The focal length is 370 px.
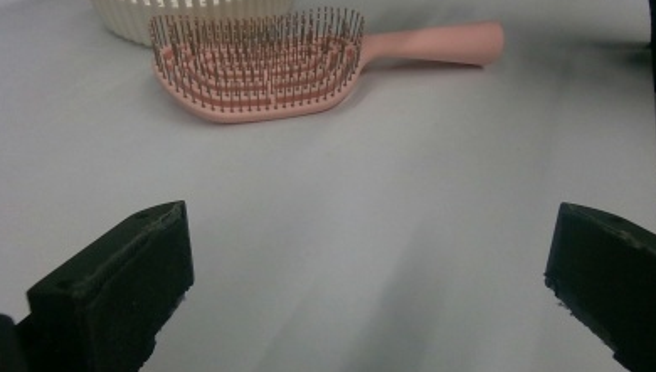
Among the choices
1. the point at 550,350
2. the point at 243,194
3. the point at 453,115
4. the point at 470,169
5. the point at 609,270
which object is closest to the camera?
the point at 609,270

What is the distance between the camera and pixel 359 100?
0.231m

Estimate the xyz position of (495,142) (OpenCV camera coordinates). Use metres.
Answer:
(0.102, -0.026, 0.219)

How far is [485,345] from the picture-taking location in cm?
14.1

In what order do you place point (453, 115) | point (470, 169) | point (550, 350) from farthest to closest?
1. point (453, 115)
2. point (470, 169)
3. point (550, 350)

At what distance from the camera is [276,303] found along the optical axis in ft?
0.474

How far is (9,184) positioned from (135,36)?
0.382 ft

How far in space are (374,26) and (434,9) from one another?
7.3 cm

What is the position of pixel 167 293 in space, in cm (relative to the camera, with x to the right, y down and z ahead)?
(-3.5, 2.3, 8.0)

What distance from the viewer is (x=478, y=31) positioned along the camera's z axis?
0.246 m

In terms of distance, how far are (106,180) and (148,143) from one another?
28mm

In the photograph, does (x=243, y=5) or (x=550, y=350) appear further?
(x=243, y=5)

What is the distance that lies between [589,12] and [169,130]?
1.330 ft

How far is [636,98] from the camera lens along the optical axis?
0.267 meters

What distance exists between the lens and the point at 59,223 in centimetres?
15.8

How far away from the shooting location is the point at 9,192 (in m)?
0.165

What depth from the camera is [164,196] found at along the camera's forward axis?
171mm

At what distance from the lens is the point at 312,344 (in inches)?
5.34

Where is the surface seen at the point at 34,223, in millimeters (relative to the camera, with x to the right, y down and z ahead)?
(-125, 16, 157)

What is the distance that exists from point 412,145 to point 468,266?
77 millimetres

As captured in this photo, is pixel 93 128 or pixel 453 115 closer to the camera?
pixel 93 128

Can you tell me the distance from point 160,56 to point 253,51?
55 millimetres

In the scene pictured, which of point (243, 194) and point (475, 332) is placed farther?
point (243, 194)
